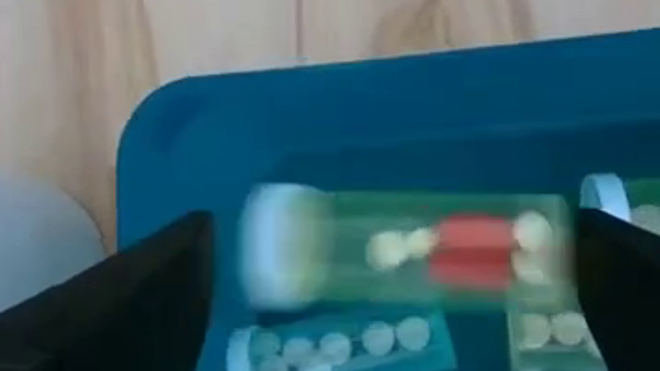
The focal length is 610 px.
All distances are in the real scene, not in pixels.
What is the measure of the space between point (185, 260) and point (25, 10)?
0.589ft

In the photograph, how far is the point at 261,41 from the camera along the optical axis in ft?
0.660

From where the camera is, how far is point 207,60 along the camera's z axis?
0.674 ft

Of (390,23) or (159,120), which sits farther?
(390,23)

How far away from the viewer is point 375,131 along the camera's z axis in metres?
0.184

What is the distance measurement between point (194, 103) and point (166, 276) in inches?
2.87

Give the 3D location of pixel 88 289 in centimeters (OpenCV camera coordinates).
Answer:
(-3.0, 1.3, 7.6)

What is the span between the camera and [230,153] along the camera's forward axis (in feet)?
0.594

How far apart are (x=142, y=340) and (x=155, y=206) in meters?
0.074

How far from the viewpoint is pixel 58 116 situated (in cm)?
21.6

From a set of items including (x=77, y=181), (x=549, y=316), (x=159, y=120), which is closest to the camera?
(x=159, y=120)

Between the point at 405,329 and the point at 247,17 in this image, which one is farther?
the point at 247,17

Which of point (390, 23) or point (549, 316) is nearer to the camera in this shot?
point (549, 316)

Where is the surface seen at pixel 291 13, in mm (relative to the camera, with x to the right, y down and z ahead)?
(-13, -58, 200)

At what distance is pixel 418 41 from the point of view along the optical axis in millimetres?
189

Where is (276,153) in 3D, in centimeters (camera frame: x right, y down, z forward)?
(-1.7, -1.0, 19.4)

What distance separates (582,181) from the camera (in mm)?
171

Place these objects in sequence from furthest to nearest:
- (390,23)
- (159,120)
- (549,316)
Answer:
(390,23) → (549,316) → (159,120)

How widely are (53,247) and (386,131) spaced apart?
0.106 meters

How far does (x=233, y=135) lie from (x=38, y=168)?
0.283ft

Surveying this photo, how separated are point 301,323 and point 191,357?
0.303 ft

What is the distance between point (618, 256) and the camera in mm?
90

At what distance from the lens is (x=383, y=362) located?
18.2 centimetres
